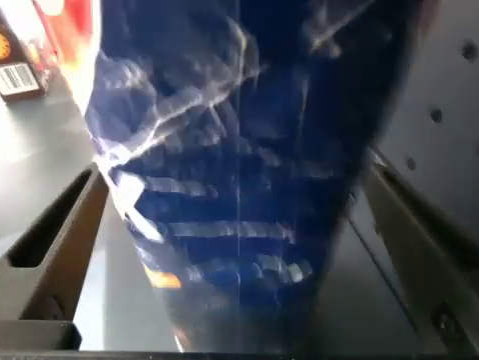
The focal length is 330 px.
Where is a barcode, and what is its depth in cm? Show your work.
Position in the image: (13, 79)
Edge pixels: (11, 65), (15, 93)
Apparent span = √((15 − 11)² + (93 − 65)²) = 28 px
Real span ≈ 2.8 cm
Depth = focal length × real span / apparent span = 330 × 2.8 / 28 = 33.0 cm
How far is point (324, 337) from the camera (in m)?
0.172
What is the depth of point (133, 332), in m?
0.181
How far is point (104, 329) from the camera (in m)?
0.183
